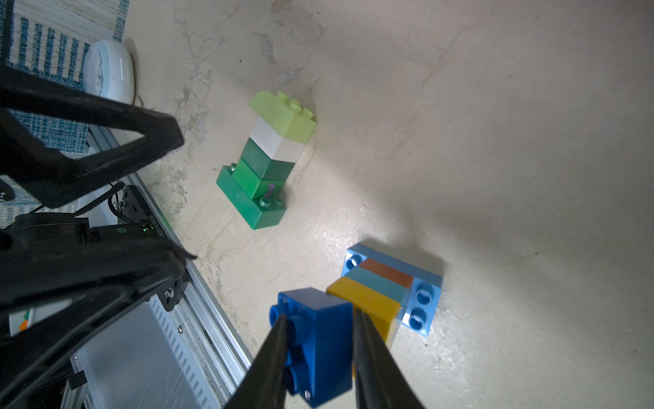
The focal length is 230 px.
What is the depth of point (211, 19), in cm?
26.0
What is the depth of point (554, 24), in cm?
12.1
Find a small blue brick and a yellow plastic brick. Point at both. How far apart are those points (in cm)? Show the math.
Small blue brick: at (318, 314), depth: about 7.9 cm
Yellow plastic brick: at (280, 109), depth: about 17.5 cm
Offset across the image: about 10.6 cm
Depth offset = 17.5 - 7.9 = 9.6 cm
Distance = sqrt(offset across the image^2 + depth offset^2) = sqrt(10.6^2 + 9.6^2) = 14.3 cm
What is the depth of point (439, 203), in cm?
15.2
